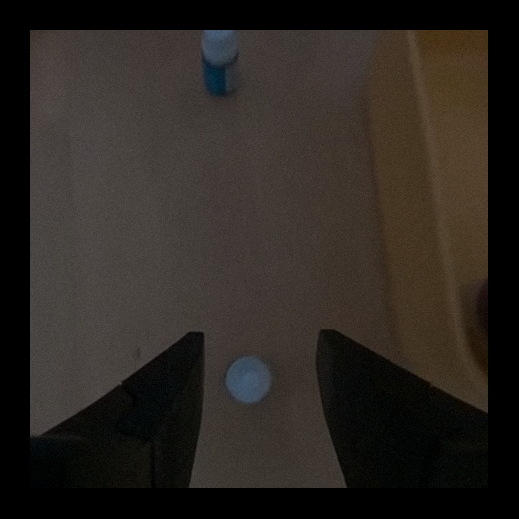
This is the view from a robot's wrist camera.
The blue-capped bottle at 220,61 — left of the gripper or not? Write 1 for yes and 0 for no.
1
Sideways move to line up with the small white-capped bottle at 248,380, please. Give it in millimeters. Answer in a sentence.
The left/right gap between the gripper fingers and the small white-capped bottle at 248,380 measures 2 millimeters left.
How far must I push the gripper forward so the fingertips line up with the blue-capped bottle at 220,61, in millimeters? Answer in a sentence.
Moving straight along its axis, the tool tip reaches the level of the blue-capped bottle at 220,61 after 141 millimeters.
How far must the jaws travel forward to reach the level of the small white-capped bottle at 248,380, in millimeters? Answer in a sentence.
The small white-capped bottle at 248,380 lies ahead of the gripper tips, along the gripper axis, by 43 millimeters.
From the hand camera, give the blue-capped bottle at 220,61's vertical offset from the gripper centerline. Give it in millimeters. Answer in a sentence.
Measured in the wrist cam image, the blue-capped bottle at 220,61's vertical distance from the end effector's aim line is 82 millimeters up.
